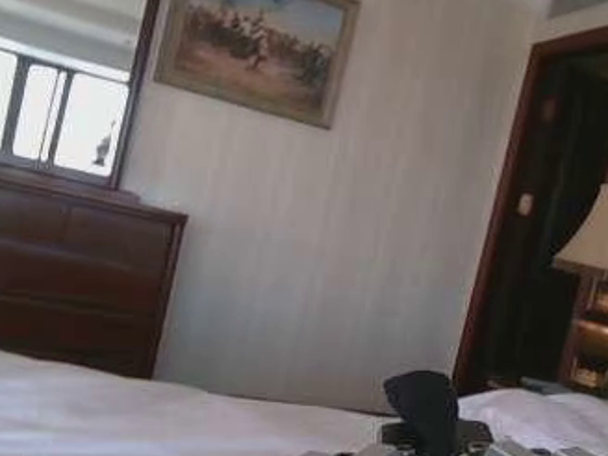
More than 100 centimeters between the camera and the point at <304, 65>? yes
